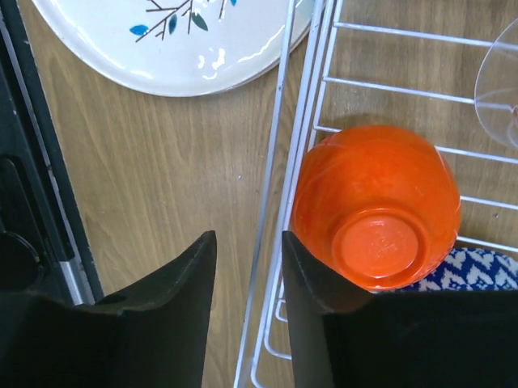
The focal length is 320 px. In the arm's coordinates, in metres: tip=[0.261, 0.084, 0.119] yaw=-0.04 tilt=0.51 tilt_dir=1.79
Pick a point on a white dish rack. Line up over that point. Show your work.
White dish rack: pixel (306, 137)
Going straight down, the gripper lands at: (271, 172)
Offset right in the picture ≈ 0.025 m
Offset up in the picture ≈ 0.027 m
Picture right, in the arm's axes = (cos(yaw), sin(yaw)) = (cos(-0.04), sin(-0.04)) = (0.999, -0.040)
Picture up, in the arm's axes = (-sin(yaw), cos(yaw)) = (0.040, 0.999)
Move = offset right × picture right + offset up × picture up = 0.025 × (0.999, -0.040) + 0.027 × (0.040, 0.999) = (0.026, 0.026) m
New position = tip + move = (0.261, 0.084) + (0.026, 0.026) = (0.287, 0.110) m
Distance to move = √(0.026² + 0.026²) = 0.037 m
Lined up already (within 0.02 m)? 0.037 ≥ 0.02, so no
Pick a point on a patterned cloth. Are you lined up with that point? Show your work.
Patterned cloth: pixel (470, 268)
Going straight down, the gripper lands at: (271, 172)
Offset right in the picture ≈ 0.136 m
Offset up in the picture ≈ -0.049 m
Picture right, in the arm's axes = (cos(yaw), sin(yaw)) = (cos(-0.04), sin(-0.04)) = (0.999, -0.040)
Picture up, in the arm's axes = (-sin(yaw), cos(yaw)) = (0.040, 0.999)
Move = offset right × picture right + offset up × picture up = 0.136 × (0.999, -0.040) + (-0.049) × (0.040, 0.999) = (0.134, -0.054) m
New position = tip + move = (0.261, 0.084) + (0.134, -0.054) = (0.395, 0.030) m
Distance to move = √(0.134² + (-0.054)²) = 0.144 m
Lined up (within 0.02 m)? 0.144 ≥ 0.02, so no
